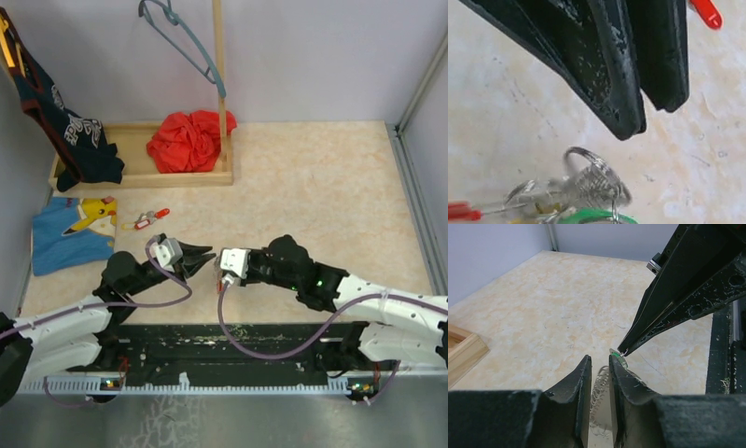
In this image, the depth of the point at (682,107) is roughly 37.3 cm.
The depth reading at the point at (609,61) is 11.6 cm.
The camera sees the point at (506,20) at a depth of 13.7 cm.
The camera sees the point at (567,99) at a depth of 32.8 cm.
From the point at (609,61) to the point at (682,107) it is 26.6 cm.
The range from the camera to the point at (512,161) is 29.4 cm.
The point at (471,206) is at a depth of 27.0 cm.
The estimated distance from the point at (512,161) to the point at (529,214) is 3.7 cm.
